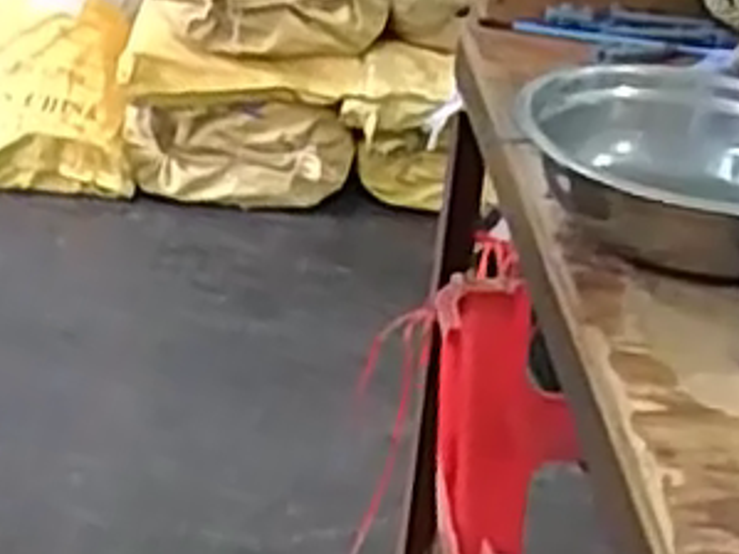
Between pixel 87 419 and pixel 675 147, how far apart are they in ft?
3.63

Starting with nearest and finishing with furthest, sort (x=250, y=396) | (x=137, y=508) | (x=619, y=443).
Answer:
(x=619, y=443)
(x=137, y=508)
(x=250, y=396)

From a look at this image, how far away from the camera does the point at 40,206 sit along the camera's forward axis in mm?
2338

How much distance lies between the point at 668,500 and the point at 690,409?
7.1 cm

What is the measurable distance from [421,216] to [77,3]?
735mm

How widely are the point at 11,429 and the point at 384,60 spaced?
0.91 meters

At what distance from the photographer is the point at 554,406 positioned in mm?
1187

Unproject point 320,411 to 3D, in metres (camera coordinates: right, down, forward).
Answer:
(-0.064, 0.177, 1.874)

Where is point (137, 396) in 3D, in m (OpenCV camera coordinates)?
(-0.302, 0.155, 1.866)

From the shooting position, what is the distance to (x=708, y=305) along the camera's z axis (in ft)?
2.43

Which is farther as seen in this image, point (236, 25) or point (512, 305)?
point (236, 25)

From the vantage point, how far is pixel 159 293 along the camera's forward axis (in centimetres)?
212.8

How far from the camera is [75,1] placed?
255.3cm

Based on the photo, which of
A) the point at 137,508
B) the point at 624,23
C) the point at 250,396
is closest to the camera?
the point at 624,23

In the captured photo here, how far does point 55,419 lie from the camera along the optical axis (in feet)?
5.91

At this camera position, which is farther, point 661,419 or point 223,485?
point 223,485

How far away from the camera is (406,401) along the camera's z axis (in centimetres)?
181.6

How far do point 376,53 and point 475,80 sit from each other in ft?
4.10

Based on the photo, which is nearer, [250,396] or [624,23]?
[624,23]

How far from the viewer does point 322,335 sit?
203.6 cm

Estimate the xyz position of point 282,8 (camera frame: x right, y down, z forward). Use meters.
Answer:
(-0.139, -0.430, 2.246)

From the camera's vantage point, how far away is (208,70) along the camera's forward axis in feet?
7.61

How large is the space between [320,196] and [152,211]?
0.28m
